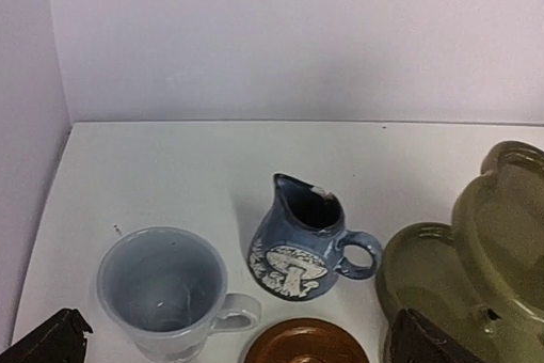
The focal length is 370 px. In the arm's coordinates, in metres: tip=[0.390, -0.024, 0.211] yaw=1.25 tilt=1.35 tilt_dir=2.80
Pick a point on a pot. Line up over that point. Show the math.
Pot: at (303, 245)
Going straight down, the gripper lands: below the picture
Gap right in the picture ~ 0.067 m
Gap up in the picture ~ 0.139 m
Picture right, in the arm's axes = (cos(yaw), sin(yaw)) = (cos(1.25), sin(1.25)) = (0.315, 0.949)
Picture up, in the arm's axes = (-sin(yaw), cos(yaw)) = (-0.949, 0.315)
Move = gap right * picture right + gap up * picture up = 0.067 * (0.315, 0.949) + 0.139 * (-0.949, 0.315) = (-0.111, 0.107) m
Goal = tip + move = (0.390, -0.024) + (-0.111, 0.107) = (0.279, 0.083) m
Length of the move = sqrt((-0.111)**2 + 0.107**2) = 0.154 m
Lined up already (within 0.02 m)? 0.154 >= 0.02, so no
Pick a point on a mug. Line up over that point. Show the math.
Mug: at (165, 288)
Going straight down, the gripper lands: below the picture
Gap right in the picture ~ -0.043 m
Gap up in the picture ~ 0.108 m
Picture right, in the arm's axes = (cos(yaw), sin(yaw)) = (cos(1.25), sin(1.25)) = (0.315, 0.949)
Picture up, in the arm's axes = (-sin(yaw), cos(yaw)) = (-0.949, 0.315)
Move = gap right * picture right + gap up * picture up = -0.043 * (0.315, 0.949) + 0.108 * (-0.949, 0.315) = (-0.116, -0.007) m
Goal = tip + move = (0.390, -0.024) + (-0.116, -0.007) = (0.274, -0.031) m
Length of the move = sqrt((-0.116)**2 + (-0.007)**2) = 0.116 m
Lined up already (within 0.02 m)? 0.116 >= 0.02, so no
